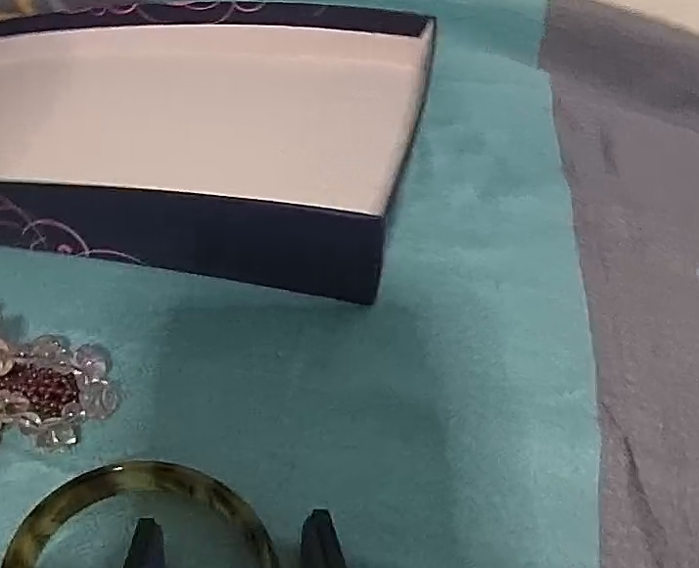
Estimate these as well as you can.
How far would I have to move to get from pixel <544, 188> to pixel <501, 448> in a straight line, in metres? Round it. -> 0.12
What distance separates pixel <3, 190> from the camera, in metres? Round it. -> 0.17
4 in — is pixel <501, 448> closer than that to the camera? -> No
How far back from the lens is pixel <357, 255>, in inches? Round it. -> 6
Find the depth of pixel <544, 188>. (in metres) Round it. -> 0.23
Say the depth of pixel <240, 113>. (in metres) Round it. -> 0.26
